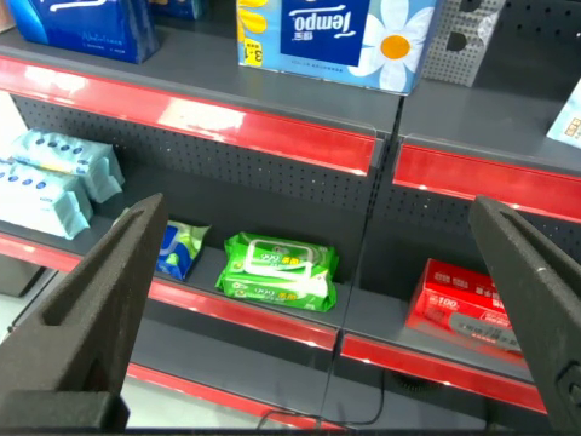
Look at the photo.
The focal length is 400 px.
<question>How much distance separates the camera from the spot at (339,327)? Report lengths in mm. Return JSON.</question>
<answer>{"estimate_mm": 661}</answer>
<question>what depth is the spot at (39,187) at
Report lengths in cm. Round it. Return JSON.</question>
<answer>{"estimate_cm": 70}</answer>
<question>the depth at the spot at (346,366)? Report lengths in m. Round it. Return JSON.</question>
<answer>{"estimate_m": 0.94}</answer>
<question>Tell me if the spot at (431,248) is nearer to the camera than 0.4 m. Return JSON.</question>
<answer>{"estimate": false}</answer>
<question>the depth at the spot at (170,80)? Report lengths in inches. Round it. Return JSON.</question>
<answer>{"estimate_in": 16}</answer>
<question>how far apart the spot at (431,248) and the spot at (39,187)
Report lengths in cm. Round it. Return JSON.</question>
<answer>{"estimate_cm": 69}</answer>
